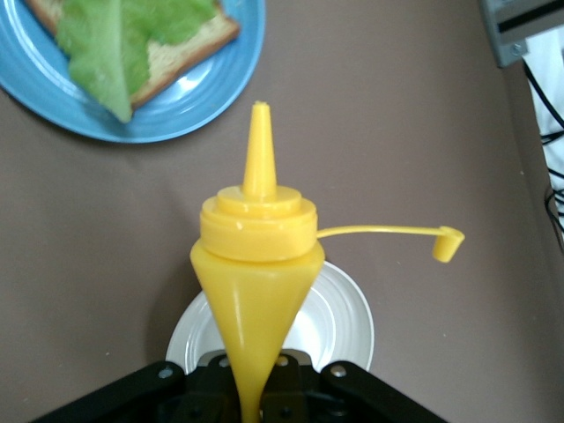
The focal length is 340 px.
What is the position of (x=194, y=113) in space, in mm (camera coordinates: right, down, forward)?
(-72, -79, 271)

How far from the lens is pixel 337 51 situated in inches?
12.60

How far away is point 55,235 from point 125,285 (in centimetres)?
6.6

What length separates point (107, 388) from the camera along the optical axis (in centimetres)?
10.3

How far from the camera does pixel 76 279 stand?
0.27m

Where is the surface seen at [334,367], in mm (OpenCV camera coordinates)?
(16, 51, 112)

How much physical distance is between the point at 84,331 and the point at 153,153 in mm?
157

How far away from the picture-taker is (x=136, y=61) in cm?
23.6

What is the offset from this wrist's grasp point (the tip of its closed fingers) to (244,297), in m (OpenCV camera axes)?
(-0.001, -0.035, -0.064)

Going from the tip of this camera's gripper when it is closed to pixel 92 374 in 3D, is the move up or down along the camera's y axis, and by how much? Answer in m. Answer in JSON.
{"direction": "down", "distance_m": 0.076}

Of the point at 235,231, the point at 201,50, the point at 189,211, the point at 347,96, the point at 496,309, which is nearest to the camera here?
the point at 235,231

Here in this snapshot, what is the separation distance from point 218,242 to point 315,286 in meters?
0.24

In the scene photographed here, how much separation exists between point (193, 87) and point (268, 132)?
197mm

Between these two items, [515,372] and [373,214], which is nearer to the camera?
[373,214]

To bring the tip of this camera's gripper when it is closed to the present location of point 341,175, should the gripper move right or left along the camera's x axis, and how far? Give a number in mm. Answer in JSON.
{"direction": "right", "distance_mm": 67}

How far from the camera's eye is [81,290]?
27.4cm

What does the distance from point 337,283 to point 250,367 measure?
0.23m

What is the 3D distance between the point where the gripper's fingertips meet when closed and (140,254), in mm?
165

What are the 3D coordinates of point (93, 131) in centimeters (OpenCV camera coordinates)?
(-13.7, -5.9, 24.4)

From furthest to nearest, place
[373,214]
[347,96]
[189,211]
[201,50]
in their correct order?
[373,214] → [347,96] → [189,211] → [201,50]

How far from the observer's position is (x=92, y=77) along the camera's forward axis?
208mm

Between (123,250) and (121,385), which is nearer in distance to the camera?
(121,385)

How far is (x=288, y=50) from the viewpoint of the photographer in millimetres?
305

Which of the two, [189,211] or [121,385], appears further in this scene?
[189,211]

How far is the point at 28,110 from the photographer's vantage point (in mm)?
248

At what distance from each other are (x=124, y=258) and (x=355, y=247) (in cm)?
21.8

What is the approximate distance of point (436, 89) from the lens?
361 millimetres
